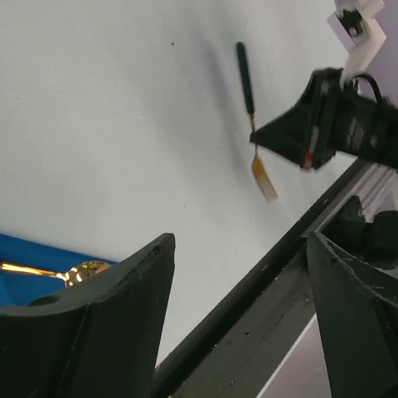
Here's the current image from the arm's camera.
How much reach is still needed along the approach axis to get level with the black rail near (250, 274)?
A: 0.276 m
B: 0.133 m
B
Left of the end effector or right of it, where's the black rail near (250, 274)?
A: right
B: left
A
